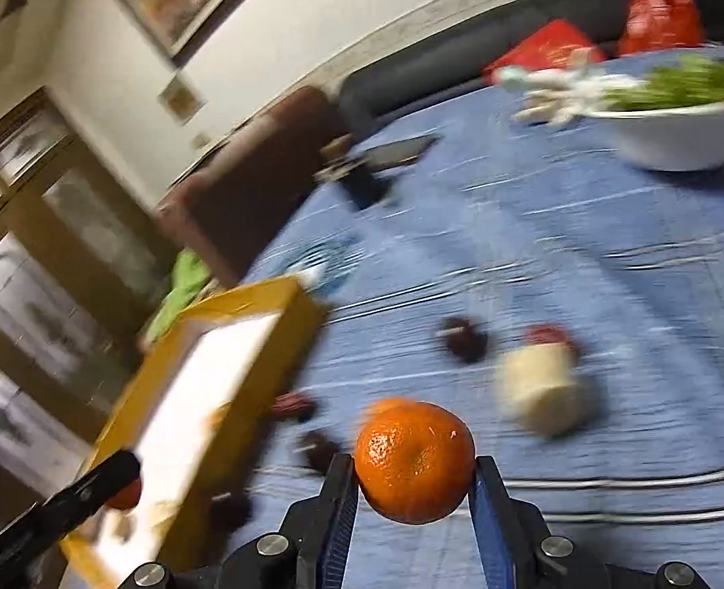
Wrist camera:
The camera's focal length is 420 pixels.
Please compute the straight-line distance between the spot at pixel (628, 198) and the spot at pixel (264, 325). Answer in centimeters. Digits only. 35
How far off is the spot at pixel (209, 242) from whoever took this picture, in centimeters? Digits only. 139
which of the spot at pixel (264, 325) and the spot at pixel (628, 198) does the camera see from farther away spot at pixel (264, 325)
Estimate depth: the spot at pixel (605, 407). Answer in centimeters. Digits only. 16
